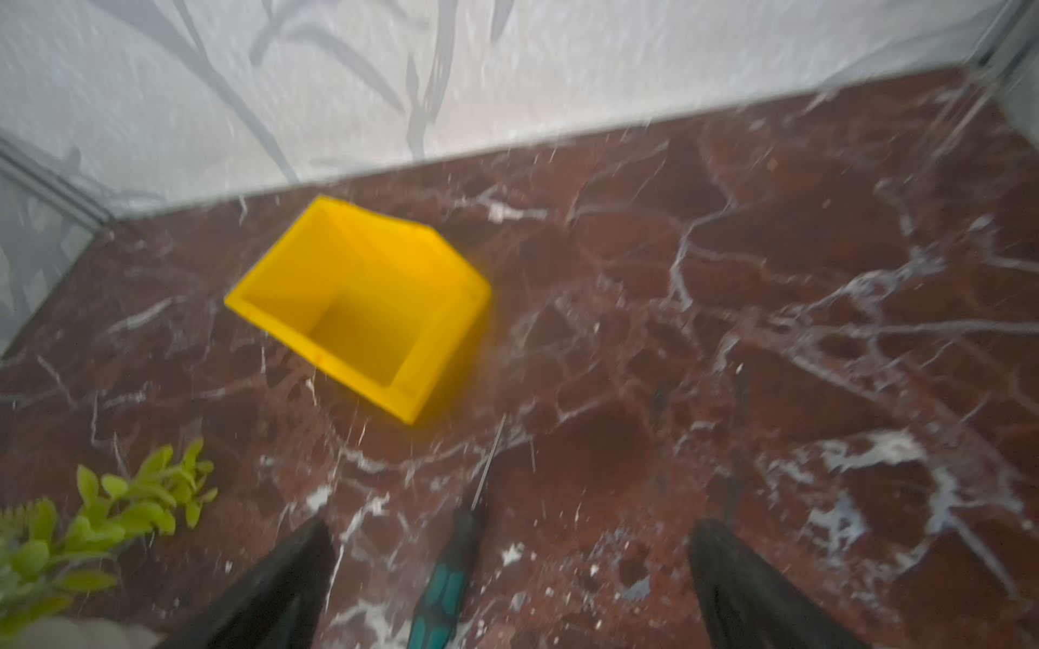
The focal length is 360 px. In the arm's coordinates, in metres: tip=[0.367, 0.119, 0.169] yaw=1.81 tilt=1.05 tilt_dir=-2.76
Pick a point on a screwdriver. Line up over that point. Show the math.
Screwdriver: pixel (434, 620)
Where the gripper would land: (574, 559)
Offset right in the picture ≈ -0.079 m
Offset up in the picture ≈ -0.029 m
Picture right, in the arm's axes = (cos(yaw), sin(yaw)) = (cos(1.81), sin(1.81)) = (-0.237, 0.972)
Picture up, in the arm's axes = (-sin(yaw), cos(yaw)) = (-0.972, -0.237)
Move = offset right × picture right + offset up × picture up = -0.079 × (-0.237, 0.972) + (-0.029) × (-0.972, -0.237) = (0.047, -0.070) m
Target = tip + move = (0.367, 0.119) + (0.047, -0.070) = (0.414, 0.049) m
Length of the move = √(0.047² + (-0.070)²) = 0.084 m
Lined up before moving (within 0.02 m)? 0.084 ≥ 0.02, so no
